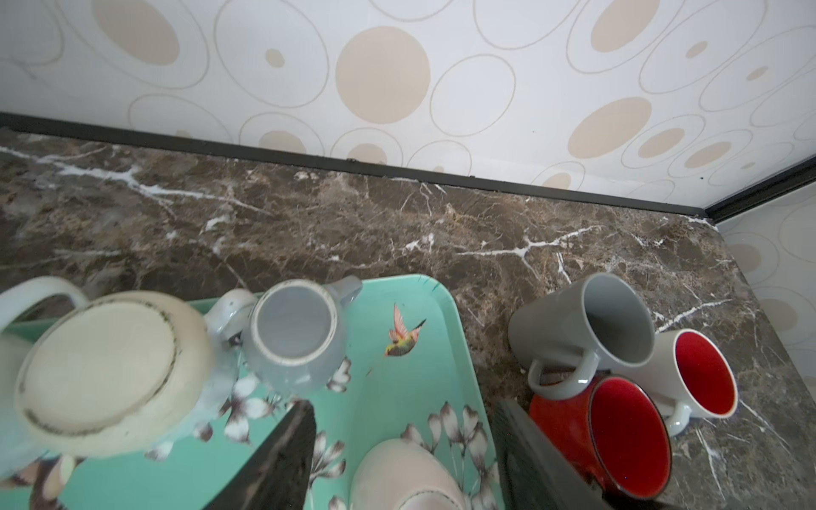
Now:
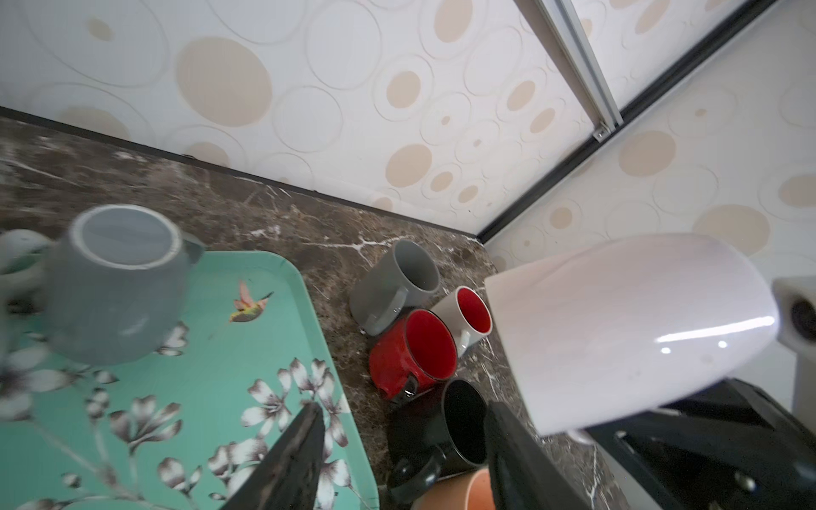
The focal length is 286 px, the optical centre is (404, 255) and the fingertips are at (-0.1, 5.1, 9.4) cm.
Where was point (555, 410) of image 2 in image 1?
out of view
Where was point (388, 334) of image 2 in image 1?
[563, 405]
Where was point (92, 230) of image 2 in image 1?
[267, 317]
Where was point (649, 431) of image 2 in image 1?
out of view
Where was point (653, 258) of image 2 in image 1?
out of view
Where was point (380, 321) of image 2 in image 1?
[553, 384]
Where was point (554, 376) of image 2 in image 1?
out of view
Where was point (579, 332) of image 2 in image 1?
out of view
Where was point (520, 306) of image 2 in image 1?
out of view
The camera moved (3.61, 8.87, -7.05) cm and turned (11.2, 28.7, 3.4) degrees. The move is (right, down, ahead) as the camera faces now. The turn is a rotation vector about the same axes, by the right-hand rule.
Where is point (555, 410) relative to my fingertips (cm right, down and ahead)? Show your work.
In image 1: out of view, so can't triangulate
Depth: about 13.1 cm
Right of the camera: about 6.9 cm
Down from the camera: about 6.7 cm
Offset = (right, down, depth) - fingertips = (6.9, 6.7, 13.1) - (-0.1, 5.1, 9.4) = (7.0, 1.6, 3.7) cm
If I closed now, would that point be between the fingertips? no
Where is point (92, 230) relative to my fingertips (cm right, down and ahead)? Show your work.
In image 1: (267, 317)
Lens distortion: small
Corrected for the turn = (267, 317) rotated by (-11.2, -28.7, -3.4) degrees = (-16, 457)
Parallax in y = 457 - 230 = 227 px
Pixels from centre = 457 - 255 = 202 px
Depth = (focal length * move down - pixels from centre * move ahead) / parallax = (286 * 8.87 - 202 * (-7.05)) / 227 = (2536.82 - (-1424.1)) / 227 = 3960.92 / 227 = 17.4 cm
Right of the camera = (x - centre x) * depth / focal length = (92 - 404) * 17.4 / 286 = -19.0 cm
Down from the camera = (y - centre y) * depth / focal length = (230 - 255) * 17.4 / 286 = -1.5 cm
Offset = (right, down, depth) - fingertips = (-19.0, -1.5, 17.4) - (-0.1, 5.1, 9.4) = (-18.9, -6.6, 8.0) cm
If I closed now, would that point be between the fingertips? no
